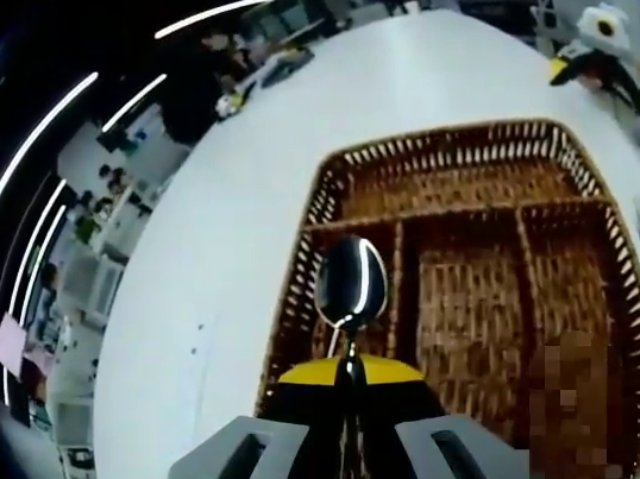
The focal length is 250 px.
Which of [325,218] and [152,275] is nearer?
[325,218]

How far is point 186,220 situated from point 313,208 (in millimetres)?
407

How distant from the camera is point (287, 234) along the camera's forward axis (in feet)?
0.988

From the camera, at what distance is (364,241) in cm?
16.4

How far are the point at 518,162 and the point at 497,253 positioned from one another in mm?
115

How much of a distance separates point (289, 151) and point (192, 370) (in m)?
0.375

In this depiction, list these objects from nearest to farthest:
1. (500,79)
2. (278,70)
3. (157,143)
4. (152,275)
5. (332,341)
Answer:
(332,341)
(500,79)
(152,275)
(278,70)
(157,143)

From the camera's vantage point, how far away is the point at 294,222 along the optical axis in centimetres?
30.8

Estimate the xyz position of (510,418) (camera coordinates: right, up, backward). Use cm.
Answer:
(11.9, -11.3, -9.3)

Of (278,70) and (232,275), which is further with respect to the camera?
(278,70)

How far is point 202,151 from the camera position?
804 mm

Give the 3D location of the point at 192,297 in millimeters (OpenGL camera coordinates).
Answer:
(-195, -85, -339)

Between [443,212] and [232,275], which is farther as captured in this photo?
[232,275]

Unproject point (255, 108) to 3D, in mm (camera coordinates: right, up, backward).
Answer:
(-229, 449, -766)

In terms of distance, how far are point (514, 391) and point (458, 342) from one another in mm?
56

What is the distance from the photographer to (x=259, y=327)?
0.246m

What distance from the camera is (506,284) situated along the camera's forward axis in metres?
0.145

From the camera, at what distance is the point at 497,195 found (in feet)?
0.613

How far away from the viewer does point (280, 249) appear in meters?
0.294

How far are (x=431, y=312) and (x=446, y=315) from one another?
0.012 metres

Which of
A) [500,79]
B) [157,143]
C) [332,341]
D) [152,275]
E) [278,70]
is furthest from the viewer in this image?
[157,143]

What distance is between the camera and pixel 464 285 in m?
0.163

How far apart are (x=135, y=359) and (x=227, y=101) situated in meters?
0.952
